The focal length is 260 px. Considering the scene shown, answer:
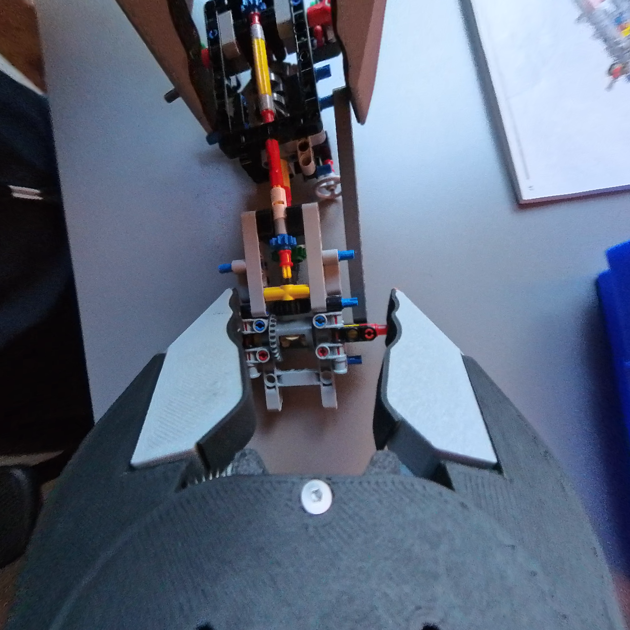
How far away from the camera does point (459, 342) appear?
0.169 meters

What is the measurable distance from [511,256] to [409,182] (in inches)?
3.29

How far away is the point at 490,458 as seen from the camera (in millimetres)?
60

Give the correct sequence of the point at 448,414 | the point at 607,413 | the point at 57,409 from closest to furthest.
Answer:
the point at 448,414
the point at 607,413
the point at 57,409

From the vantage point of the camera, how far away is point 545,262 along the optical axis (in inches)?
6.81

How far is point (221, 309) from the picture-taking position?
11.2 centimetres

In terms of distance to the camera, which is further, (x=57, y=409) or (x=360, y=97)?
(x=57, y=409)

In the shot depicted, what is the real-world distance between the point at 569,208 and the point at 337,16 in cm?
18.4

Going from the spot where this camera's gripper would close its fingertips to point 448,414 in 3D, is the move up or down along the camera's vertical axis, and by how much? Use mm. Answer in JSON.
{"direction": "down", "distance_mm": 40}

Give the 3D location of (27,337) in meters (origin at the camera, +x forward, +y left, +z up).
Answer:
(0.187, 0.204, -0.016)

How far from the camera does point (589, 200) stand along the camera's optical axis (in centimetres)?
17.7

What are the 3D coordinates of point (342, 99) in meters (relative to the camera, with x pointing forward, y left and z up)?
(0.128, -0.013, 0.104)

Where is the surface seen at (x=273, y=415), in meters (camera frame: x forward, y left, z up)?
(0.167, 0.026, -0.063)

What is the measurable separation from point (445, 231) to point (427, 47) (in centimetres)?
14.3

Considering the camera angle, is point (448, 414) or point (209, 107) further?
point (209, 107)

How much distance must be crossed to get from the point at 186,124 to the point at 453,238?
0.209 m

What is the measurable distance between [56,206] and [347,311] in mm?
227

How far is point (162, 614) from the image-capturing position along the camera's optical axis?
0.037 metres

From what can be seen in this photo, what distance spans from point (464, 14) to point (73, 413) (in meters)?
0.498

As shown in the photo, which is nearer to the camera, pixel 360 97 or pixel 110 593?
pixel 110 593

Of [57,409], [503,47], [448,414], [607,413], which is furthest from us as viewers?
[57,409]

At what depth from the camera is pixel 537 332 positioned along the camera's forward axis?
0.168 meters

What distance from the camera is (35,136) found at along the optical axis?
0.196 metres

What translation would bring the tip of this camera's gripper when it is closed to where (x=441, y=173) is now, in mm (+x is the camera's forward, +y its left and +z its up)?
(31, -88, 84)

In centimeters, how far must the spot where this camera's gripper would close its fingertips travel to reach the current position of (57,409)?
28.5

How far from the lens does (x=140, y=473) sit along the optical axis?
5.7cm

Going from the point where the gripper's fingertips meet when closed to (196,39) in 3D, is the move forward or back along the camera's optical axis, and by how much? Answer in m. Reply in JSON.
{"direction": "back", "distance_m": 0.040}
